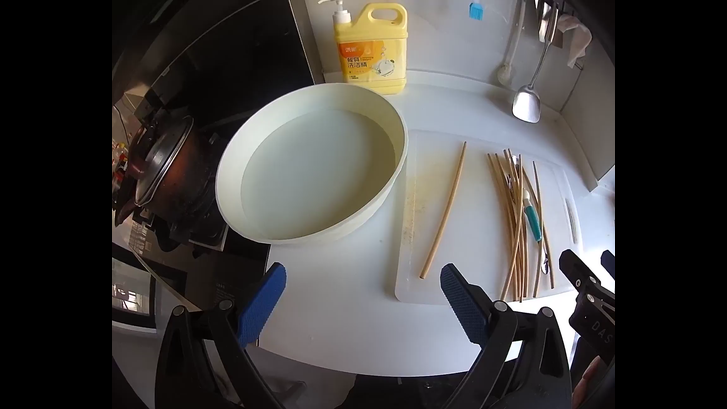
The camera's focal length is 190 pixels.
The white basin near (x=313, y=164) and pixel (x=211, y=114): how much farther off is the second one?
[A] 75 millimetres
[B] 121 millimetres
[B] 121 millimetres
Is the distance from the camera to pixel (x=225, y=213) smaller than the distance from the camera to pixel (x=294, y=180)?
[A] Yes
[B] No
[A] Yes
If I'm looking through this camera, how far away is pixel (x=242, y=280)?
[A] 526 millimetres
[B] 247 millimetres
[B] 247 millimetres
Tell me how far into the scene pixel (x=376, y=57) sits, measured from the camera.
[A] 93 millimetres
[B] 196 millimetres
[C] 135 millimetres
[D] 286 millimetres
[D] 286 millimetres
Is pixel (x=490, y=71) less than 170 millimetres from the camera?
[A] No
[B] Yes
[A] No
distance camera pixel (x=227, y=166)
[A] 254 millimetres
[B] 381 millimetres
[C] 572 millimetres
[A] 254 millimetres
